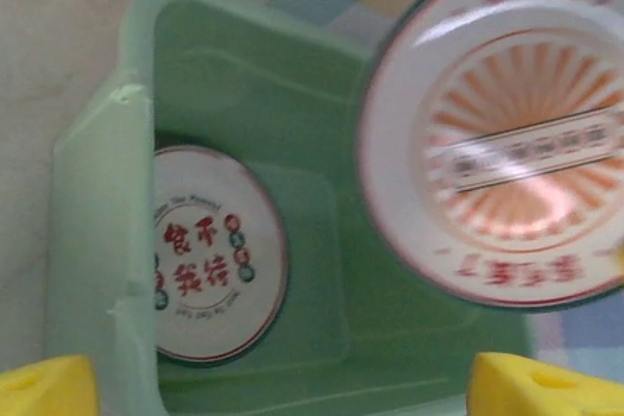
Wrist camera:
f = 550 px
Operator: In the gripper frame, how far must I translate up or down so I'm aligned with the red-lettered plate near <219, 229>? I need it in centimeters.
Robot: 17.5 down
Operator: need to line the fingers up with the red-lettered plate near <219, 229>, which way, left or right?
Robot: left
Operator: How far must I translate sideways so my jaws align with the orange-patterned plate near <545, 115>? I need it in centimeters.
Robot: 13.0 right
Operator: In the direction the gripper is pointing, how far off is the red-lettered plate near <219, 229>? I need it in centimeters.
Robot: 33.5
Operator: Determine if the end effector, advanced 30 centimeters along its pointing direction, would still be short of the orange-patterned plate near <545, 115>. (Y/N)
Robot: N
